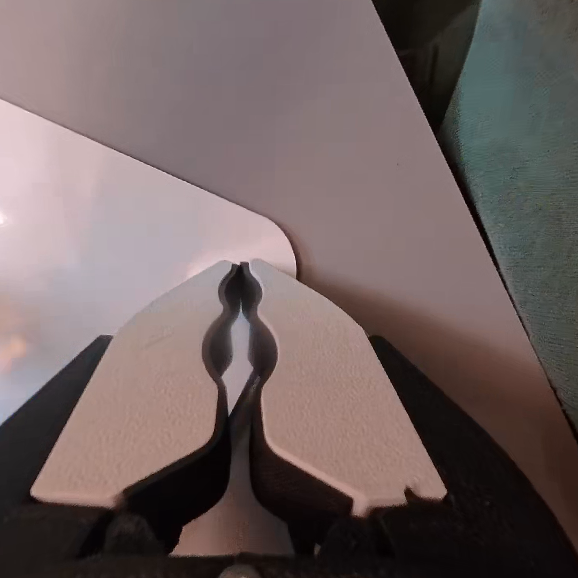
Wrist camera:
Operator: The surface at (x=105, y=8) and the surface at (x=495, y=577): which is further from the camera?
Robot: The surface at (x=105, y=8) sits farther back.
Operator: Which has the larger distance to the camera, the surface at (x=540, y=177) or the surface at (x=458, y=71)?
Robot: the surface at (x=458, y=71)
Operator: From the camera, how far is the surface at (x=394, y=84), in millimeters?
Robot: I'd say 151mm.
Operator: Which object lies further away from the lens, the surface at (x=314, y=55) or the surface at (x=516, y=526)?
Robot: I think the surface at (x=314, y=55).
